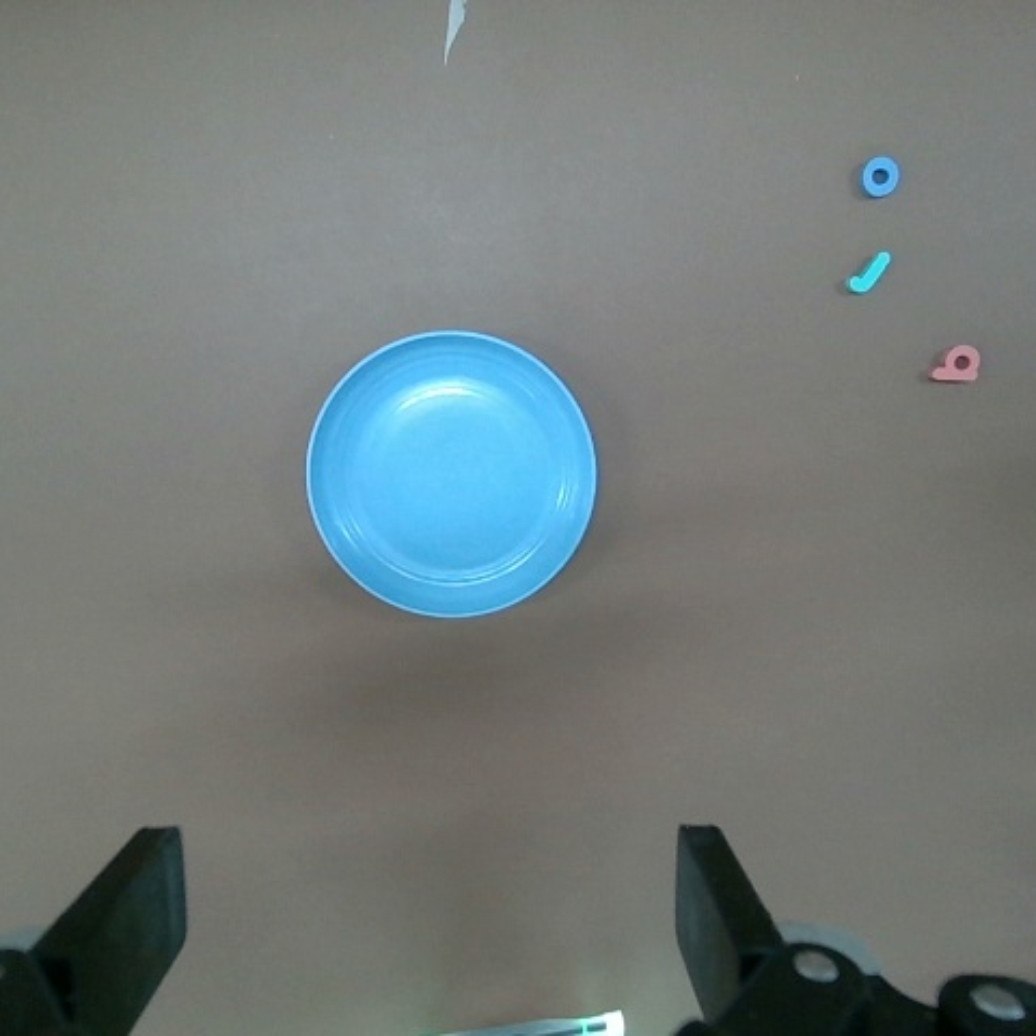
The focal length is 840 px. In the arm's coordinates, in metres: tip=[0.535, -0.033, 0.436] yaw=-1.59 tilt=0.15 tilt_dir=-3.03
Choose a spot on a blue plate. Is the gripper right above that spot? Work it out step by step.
Blue plate: pixel (452, 475)
Spot straight below the gripper: (458, 473)
Gap right in the picture ≈ -0.005 m
Gap up in the picture ≈ -0.001 m
Picture right, in the arm's axes = (cos(yaw), sin(yaw)) = (cos(-1.59), sin(-1.59)) = (-0.019, -1.000)
Picture up, in the arm's axes = (-sin(yaw), cos(yaw)) = (1.000, -0.019)
Move = gap right × picture right + gap up × picture up = -0.005 × (-0.019, -1.000) + (-0.001) × (1.000, -0.019) = (-0.001, 0.005) m
Target = tip + move = (0.535, -0.033) + (-0.001, 0.005) = (0.534, -0.028) m
Length of the move = √((-0.001)² + 0.005²) = 0.005 m
Lined up (within 0.02 m)? 0.005 < 0.02, so yes
